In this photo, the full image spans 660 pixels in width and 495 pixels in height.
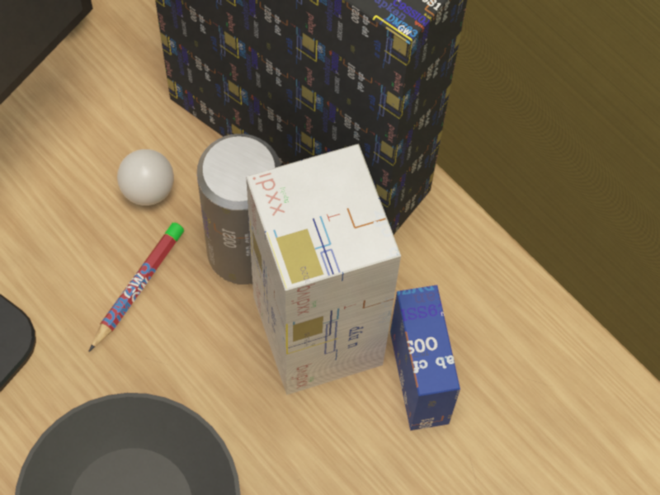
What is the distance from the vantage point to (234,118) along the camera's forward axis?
3.537 feet

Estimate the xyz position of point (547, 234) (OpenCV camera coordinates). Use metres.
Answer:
(0.263, -0.015, 1.862)

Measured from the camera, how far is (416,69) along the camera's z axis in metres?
0.873

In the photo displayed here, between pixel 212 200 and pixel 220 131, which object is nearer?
pixel 212 200

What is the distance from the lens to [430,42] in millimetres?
863

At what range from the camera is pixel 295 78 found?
0.960 meters

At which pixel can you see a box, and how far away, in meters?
(322, 266), 0.874 meters

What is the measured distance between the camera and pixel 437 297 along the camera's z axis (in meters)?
0.992

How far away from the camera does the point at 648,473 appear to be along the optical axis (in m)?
1.030

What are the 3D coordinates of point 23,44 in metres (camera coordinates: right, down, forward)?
(-0.190, -0.126, 0.953)

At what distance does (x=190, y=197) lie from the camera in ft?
3.616

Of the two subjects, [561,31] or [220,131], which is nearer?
[220,131]

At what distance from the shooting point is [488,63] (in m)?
1.690

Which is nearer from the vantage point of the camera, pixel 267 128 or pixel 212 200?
pixel 212 200

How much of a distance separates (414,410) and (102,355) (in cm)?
22.0

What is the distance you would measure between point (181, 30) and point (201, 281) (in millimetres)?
178

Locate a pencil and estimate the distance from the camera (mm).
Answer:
[138,282], 1065 mm

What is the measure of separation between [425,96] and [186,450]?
0.286 metres

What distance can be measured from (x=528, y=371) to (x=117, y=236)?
303mm
